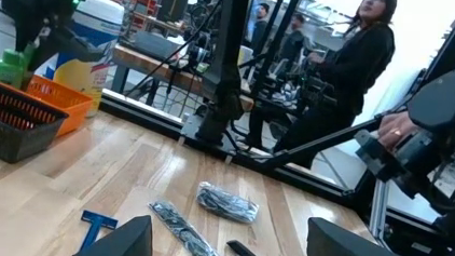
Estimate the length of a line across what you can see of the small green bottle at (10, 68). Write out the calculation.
Real size ~ 4.9 cm
Endpoints: (5, 83), (17, 52)
Apparent size = sqrt((17 - 5)**2 + (83 - 52)**2) = 33 px
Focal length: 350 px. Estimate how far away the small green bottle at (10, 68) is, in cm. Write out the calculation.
Depth = focal length * real size / apparent size = 350 * 4.9 / 33 = 52.0 cm
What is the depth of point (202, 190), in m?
0.56
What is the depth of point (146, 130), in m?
0.75
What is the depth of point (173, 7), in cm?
296.1
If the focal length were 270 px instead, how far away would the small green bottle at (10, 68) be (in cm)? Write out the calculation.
Depth = focal length * real size / apparent size = 270 * 4.9 / 33 = 40.1 cm
